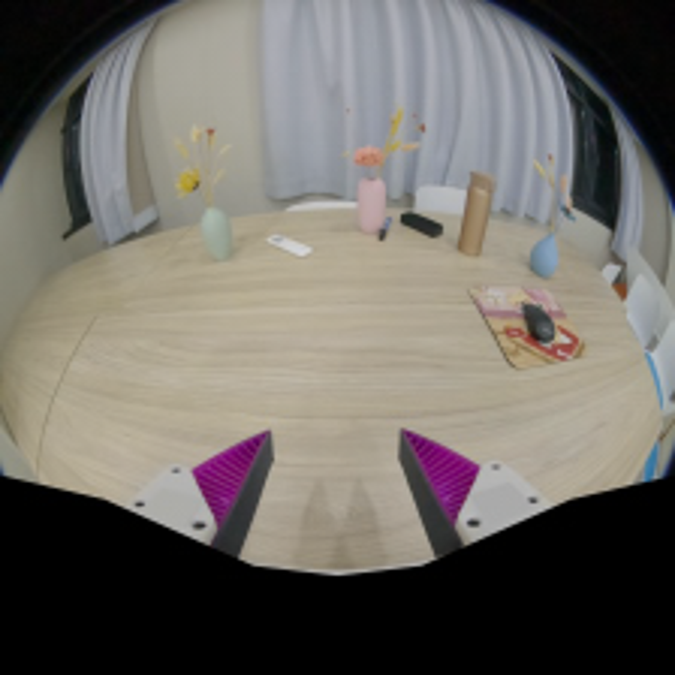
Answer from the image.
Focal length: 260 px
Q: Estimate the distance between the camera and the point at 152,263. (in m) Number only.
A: 0.615
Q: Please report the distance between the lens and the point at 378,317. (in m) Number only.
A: 0.425
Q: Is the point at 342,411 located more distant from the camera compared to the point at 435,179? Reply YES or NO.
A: NO
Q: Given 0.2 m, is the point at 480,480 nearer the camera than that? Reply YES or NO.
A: YES
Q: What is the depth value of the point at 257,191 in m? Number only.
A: 1.102
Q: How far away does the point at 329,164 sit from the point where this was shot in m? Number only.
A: 1.003
